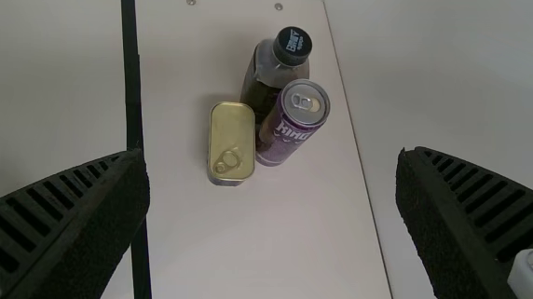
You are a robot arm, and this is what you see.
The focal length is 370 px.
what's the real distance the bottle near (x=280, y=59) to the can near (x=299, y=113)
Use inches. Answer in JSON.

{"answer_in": 2.5}

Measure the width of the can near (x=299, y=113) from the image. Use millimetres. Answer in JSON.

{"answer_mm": 49}

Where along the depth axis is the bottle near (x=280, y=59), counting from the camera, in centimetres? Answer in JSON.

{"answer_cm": 39.1}

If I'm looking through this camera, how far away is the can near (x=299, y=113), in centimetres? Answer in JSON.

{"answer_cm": 37.5}

